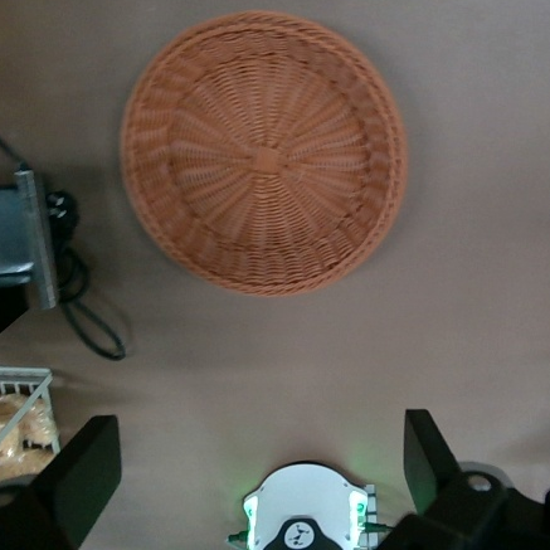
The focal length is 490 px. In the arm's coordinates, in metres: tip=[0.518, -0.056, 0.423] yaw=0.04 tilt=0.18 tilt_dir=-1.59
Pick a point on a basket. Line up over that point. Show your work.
Basket: at (264, 137)
Going straight down, the gripper lands at: (321, 177)
Error right in the image ≈ -0.060 m
Error up in the image ≈ 0.044 m
Image right, in the arm's axes = (cos(yaw), sin(yaw)) = (cos(0.04), sin(0.04)) = (0.999, 0.040)
Image up, in the arm's axes = (-sin(yaw), cos(yaw)) = (-0.040, 0.999)
Move = error right · image right + error up · image up = -0.060 · (0.999, 0.040) + 0.044 · (-0.040, 0.999) = (-0.062, 0.042) m
Goal = tip + move = (0.518, -0.056) + (-0.062, 0.042) = (0.456, -0.014) m
Distance to move = √((-0.062)² + 0.042²) = 0.075 m
Lined up before the move (within 0.02 m)? 0.075 ≥ 0.02, so no
